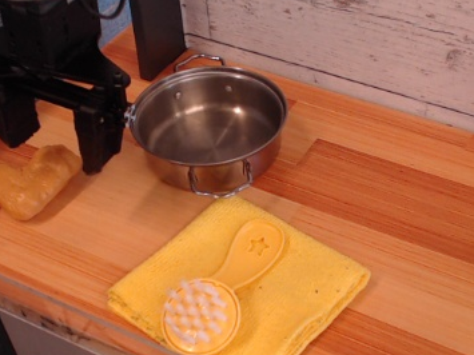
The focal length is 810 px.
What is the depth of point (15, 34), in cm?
41.4
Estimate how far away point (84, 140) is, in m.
0.443
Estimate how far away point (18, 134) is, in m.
0.480
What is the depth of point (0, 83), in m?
0.447
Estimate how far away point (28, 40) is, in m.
0.413
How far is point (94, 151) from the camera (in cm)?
44.6
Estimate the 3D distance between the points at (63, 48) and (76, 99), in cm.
2.8
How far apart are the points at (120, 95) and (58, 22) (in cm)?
4.7
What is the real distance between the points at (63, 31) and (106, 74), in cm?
3.0
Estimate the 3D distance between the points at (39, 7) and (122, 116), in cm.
6.9
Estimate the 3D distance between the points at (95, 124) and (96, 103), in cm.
1.1
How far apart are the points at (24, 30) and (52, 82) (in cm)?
4.2
